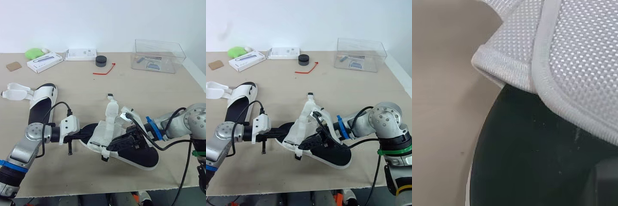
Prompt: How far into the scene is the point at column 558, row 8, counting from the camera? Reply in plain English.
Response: It's roughly 11.4 cm from the lens.

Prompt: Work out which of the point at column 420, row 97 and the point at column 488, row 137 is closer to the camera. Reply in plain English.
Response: The nearer one is the point at column 488, row 137.

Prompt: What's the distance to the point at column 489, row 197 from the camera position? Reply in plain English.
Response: 10.1 cm, roughly.

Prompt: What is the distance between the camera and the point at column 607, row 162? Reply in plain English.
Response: Roughly 8.2 cm from the viewpoint.

